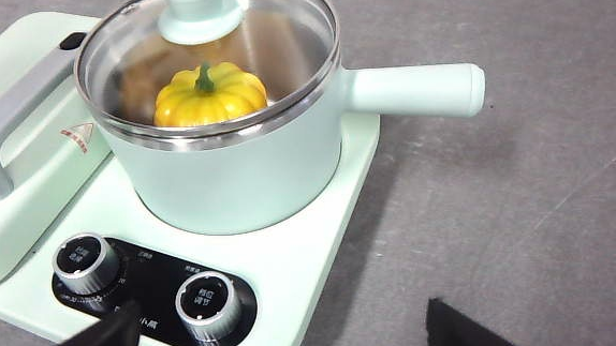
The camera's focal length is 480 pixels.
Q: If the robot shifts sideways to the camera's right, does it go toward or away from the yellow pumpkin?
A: away from
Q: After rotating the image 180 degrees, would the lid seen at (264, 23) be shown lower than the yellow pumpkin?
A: yes
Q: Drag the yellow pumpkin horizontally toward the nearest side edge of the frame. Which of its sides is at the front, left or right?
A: left
